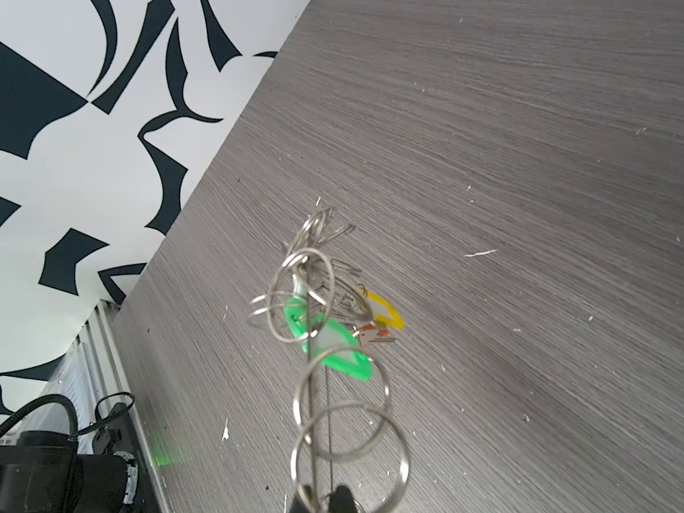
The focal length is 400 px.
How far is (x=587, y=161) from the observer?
0.954ft

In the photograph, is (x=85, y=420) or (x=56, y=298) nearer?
(x=85, y=420)

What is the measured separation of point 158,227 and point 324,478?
50.5 centimetres

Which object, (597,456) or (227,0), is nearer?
(597,456)

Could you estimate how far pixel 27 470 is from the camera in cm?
34.1

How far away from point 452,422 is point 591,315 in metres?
0.110

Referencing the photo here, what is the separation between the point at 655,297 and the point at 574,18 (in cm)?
22.4

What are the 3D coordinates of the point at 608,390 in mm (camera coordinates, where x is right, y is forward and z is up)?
(156, 235, -74)

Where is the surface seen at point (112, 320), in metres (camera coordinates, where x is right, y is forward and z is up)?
(-0.372, 0.620, -0.097)

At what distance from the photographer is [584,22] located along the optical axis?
331mm

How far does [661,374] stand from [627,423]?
0.031m

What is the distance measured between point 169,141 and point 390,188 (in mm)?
405

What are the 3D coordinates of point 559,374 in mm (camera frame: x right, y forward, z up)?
(136, 252, -70)

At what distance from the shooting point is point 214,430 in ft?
1.310

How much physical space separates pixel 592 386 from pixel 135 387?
0.508 metres

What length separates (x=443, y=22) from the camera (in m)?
0.420

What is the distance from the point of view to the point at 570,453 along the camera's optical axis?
23.4cm

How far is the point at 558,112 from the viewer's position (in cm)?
31.5

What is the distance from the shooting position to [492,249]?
0.305 meters

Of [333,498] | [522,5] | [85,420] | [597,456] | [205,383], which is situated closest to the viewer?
[333,498]

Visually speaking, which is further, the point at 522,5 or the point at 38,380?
the point at 38,380

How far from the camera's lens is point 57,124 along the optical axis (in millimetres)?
518

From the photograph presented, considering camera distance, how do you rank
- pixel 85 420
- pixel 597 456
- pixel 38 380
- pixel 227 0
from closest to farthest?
pixel 597 456 → pixel 85 420 → pixel 227 0 → pixel 38 380
